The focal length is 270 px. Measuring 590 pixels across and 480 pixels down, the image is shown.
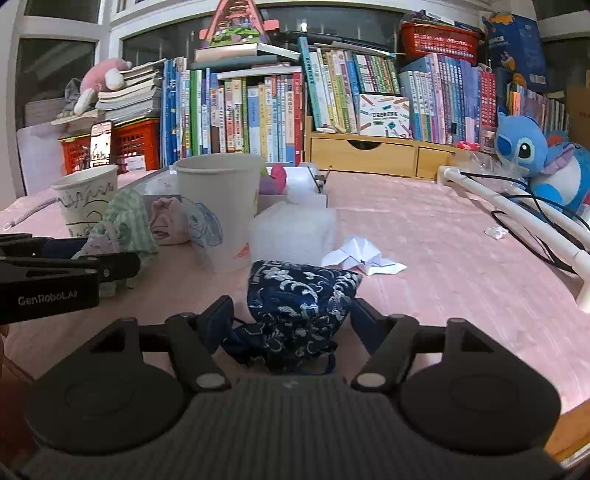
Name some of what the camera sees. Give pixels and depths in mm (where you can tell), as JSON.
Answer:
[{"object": "dark blue floral pouch", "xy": [298, 295], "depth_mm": 141}, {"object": "blue plush toy", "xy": [531, 155]}]

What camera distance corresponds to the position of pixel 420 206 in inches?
15.16

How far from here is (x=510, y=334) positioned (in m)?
0.14

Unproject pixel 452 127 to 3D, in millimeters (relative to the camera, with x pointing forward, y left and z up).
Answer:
(540, -384, 257)

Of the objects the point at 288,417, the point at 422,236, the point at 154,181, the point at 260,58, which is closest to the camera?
the point at 288,417

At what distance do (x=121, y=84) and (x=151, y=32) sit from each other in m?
0.37

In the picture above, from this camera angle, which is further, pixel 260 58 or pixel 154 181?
pixel 260 58

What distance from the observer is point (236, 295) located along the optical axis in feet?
0.66

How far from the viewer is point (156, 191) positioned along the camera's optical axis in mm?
340

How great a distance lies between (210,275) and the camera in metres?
0.22

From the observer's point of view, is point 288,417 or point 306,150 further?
point 306,150

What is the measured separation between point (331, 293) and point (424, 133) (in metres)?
0.57

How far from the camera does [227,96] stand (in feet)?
1.95

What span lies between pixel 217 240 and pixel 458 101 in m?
0.66

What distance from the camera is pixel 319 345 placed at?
12.6cm

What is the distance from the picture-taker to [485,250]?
0.26 metres

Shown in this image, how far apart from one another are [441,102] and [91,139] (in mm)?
886

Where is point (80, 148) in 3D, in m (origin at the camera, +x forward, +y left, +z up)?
(0.602, 0.623, 0.254)
